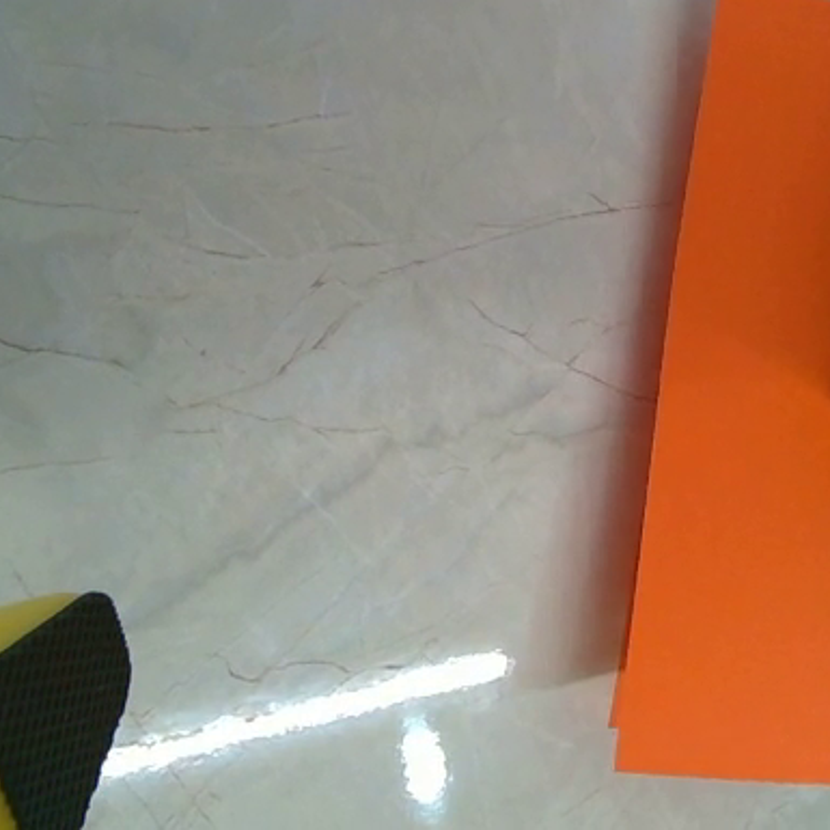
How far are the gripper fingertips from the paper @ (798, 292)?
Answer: 0.148 meters
